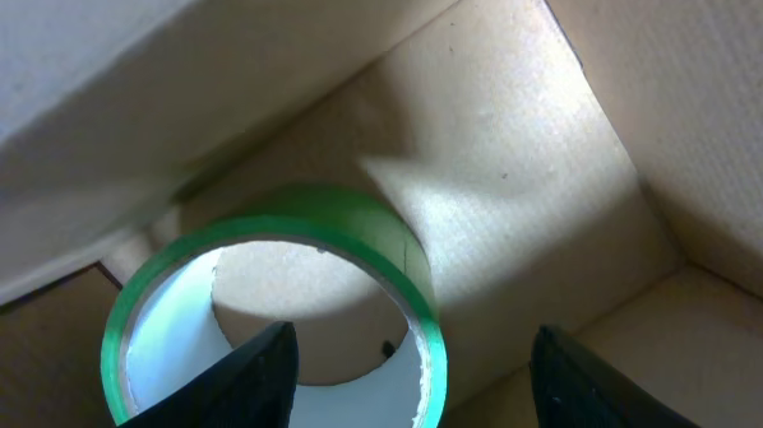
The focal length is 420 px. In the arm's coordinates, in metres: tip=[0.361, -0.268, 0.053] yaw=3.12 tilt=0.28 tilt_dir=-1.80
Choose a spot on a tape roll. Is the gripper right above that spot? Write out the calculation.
Tape roll: pixel (166, 343)
Spot straight below the gripper: (405, 332)
Error right in the picture ≈ -0.068 m
Error up in the picture ≈ -0.012 m
Picture right, in the arm's axes = (cos(yaw), sin(yaw)) = (cos(3.12), sin(3.12)) = (-1.000, 0.022)
Picture up, in the arm's axes = (-sin(yaw), cos(yaw)) = (-0.022, -1.000)
Move = error right · picture right + error up · picture up = -0.068 · (-1.000, 0.022) + (-0.012) · (-0.022, -1.000) = (0.068, 0.011) m
New position = tip + move = (0.361, -0.268) + (0.068, 0.011) = (0.429, -0.257) m
Distance to move = √(0.068² + 0.011²) = 0.069 m
Lined up (within 0.02 m)? 0.069 ≥ 0.02, so no
